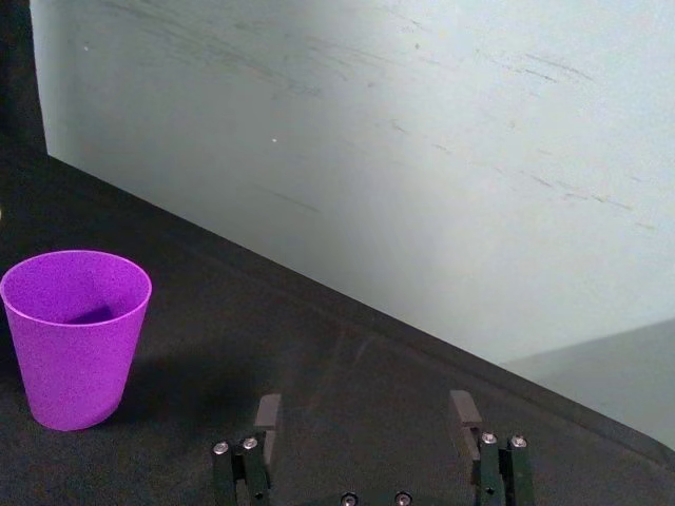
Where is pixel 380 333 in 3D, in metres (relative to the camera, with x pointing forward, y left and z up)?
(0.393, -0.041, -0.076)

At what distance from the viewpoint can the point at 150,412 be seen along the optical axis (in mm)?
255

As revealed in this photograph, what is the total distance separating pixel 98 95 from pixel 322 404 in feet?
2.602

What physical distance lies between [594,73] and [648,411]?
55.3 centimetres

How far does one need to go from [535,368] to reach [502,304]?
0.444 feet

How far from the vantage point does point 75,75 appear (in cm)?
80.4

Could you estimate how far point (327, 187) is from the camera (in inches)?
28.30

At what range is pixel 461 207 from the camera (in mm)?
662

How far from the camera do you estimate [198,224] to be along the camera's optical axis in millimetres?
829

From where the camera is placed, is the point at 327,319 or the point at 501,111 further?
the point at 501,111

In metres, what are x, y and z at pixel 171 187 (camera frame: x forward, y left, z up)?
(0.821, 0.328, 0.132)

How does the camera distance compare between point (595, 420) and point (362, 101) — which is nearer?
point (595, 420)

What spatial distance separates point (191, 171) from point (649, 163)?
0.743 metres

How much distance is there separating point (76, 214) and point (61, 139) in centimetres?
60.3

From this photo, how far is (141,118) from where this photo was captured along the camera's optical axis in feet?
2.587

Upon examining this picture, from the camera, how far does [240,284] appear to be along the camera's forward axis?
0.395m

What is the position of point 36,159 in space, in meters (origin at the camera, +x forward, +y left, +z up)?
(0.475, 0.347, 0.109)

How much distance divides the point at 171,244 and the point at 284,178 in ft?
1.163

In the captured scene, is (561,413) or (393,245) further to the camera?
(393,245)

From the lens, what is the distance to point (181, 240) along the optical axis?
1.391ft

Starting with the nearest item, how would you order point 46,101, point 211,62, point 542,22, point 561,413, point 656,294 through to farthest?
point 561,413 → point 542,22 → point 656,294 → point 211,62 → point 46,101

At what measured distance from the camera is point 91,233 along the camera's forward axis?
0.390 m

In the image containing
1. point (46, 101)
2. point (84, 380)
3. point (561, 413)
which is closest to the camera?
point (84, 380)
